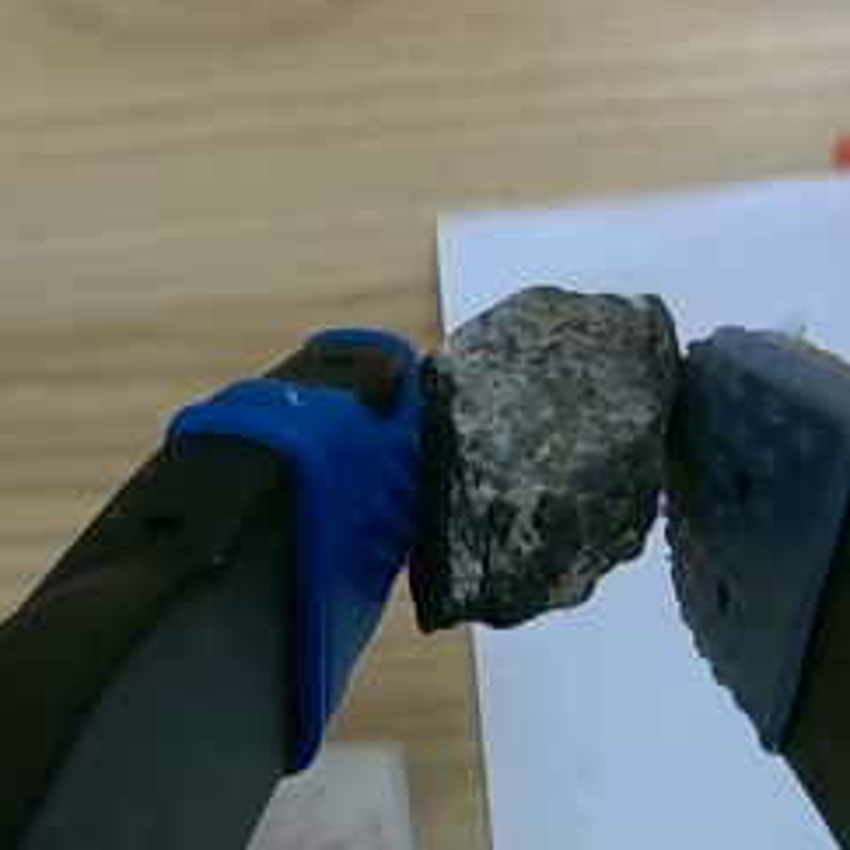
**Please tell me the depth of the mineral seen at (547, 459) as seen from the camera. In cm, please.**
12.7 centimeters

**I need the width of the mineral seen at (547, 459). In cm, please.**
2.2 centimeters

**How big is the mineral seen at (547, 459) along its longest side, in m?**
0.032 meters

